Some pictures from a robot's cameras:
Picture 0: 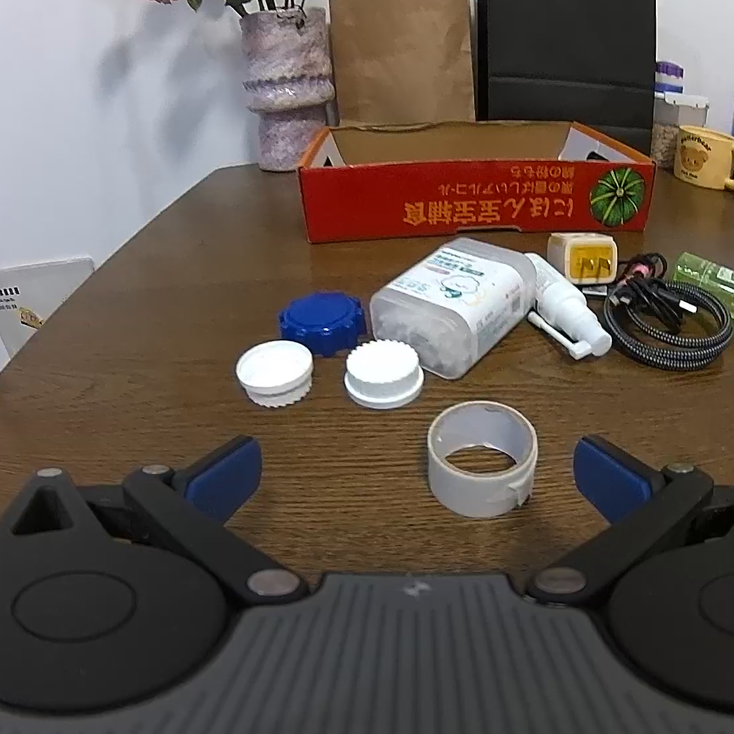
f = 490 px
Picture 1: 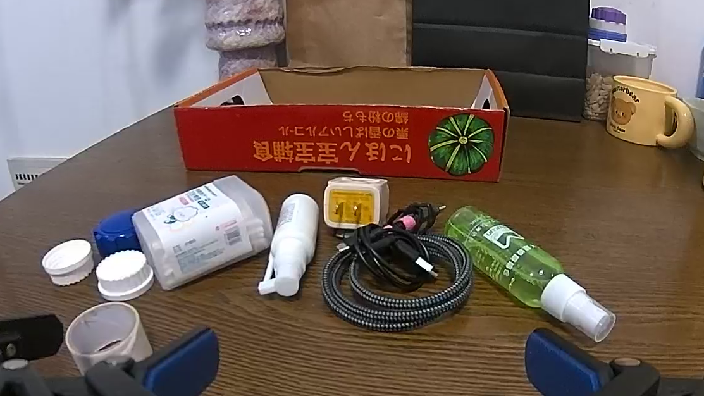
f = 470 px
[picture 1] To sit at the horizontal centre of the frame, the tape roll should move right.
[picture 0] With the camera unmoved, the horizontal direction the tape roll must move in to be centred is left.
